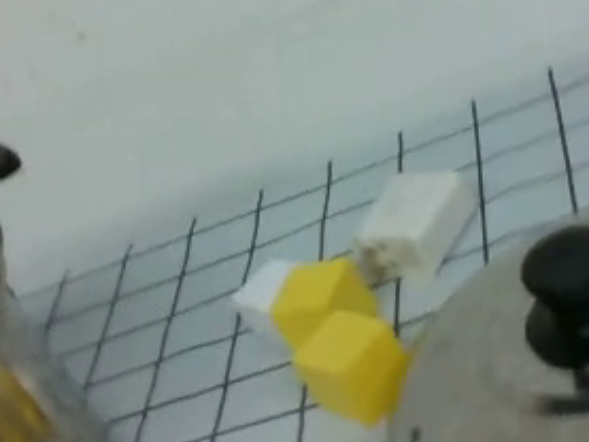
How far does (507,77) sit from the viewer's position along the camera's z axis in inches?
31.04

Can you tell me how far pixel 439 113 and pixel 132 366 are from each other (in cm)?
24.6

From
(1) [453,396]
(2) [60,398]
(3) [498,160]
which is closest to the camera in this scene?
(1) [453,396]

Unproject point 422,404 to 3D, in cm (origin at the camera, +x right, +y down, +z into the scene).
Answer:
(5.2, 7.5, 52.6)

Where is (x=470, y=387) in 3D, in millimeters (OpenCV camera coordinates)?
(70, 67, 512)

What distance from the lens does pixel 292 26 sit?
78.2 cm

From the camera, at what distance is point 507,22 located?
0.769m

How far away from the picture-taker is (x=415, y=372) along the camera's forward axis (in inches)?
21.47

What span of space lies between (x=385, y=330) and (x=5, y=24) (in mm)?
348

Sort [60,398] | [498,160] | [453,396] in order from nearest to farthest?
[453,396] < [60,398] < [498,160]

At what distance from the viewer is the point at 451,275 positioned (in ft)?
2.152

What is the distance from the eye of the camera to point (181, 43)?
79.4 cm

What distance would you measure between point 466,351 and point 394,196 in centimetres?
17.4

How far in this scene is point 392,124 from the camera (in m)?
0.815

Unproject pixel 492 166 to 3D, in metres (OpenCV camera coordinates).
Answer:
(0.110, -0.030, 0.716)

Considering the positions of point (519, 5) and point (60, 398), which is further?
point (519, 5)

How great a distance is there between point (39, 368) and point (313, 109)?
285mm

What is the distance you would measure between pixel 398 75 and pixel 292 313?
22.2 centimetres

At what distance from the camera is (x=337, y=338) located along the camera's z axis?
23.22 inches

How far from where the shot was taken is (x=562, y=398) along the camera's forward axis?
47.9 centimetres

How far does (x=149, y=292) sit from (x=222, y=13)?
0.175m

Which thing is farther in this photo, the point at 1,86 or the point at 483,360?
the point at 1,86
